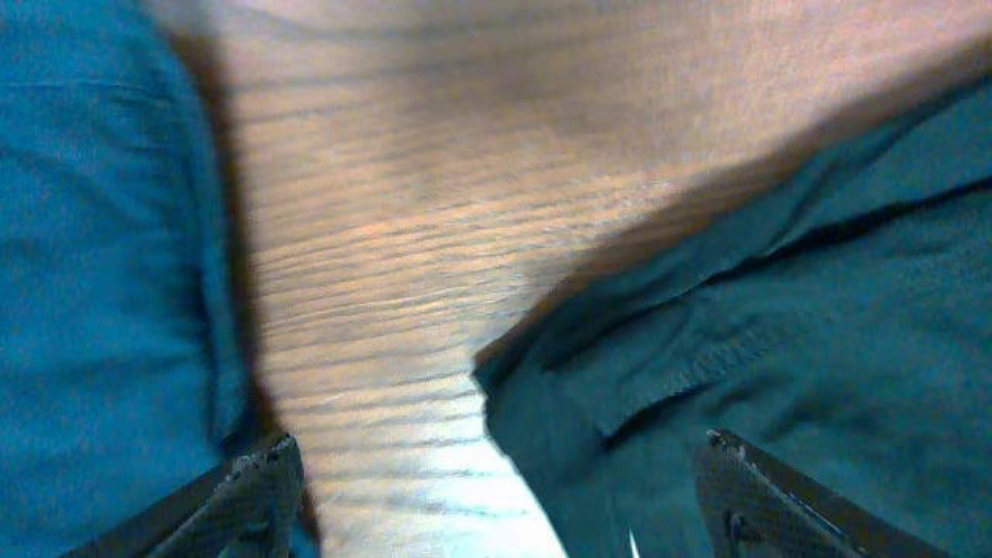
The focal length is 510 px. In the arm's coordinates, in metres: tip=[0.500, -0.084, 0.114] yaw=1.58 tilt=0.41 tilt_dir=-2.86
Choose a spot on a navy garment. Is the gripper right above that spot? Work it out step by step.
Navy garment: at (794, 334)
Where the gripper would land: (529, 343)
Offset right in the image ≈ 0.101 m
Offset up in the image ≈ 0.009 m
Image right, in the arm's axes = (cos(yaw), sin(yaw)) = (cos(1.58), sin(1.58)) = (-0.009, 1.000)
Image up, in the arm's axes = (-sin(yaw), cos(yaw)) = (-1.000, -0.009)
Move = offset right × image right + offset up × image up = 0.101 × (-0.009, 1.000) + 0.009 × (-1.000, -0.009) = (-0.010, 0.101) m
Goal = tip + move = (0.500, -0.084) + (-0.010, 0.101) = (0.490, 0.017) m
Distance to move = √((-0.010)² + 0.101²) = 0.101 m
Lined up (within 0.02 m)? 0.101 ≥ 0.02, so no
